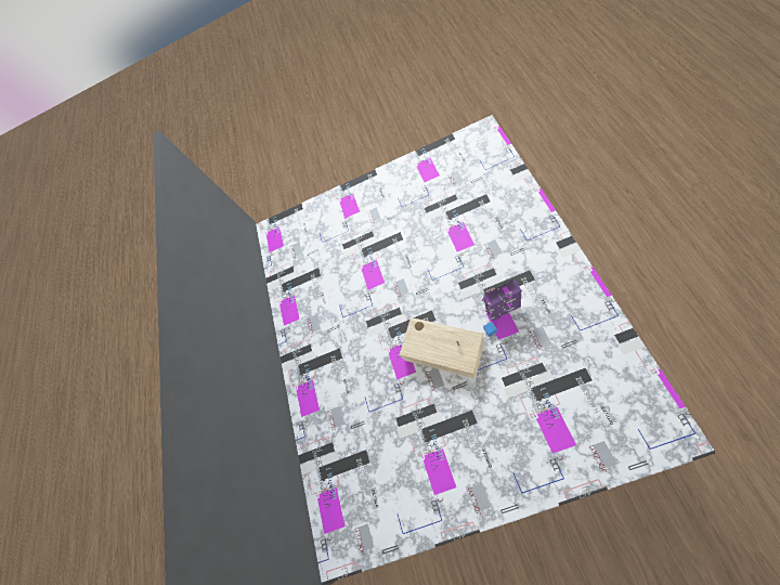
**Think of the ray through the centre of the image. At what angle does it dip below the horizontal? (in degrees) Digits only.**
62

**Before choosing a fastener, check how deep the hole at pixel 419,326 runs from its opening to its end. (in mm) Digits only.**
25

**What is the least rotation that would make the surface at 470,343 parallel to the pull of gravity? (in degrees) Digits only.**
90

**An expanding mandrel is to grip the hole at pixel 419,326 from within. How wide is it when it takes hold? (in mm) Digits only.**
29

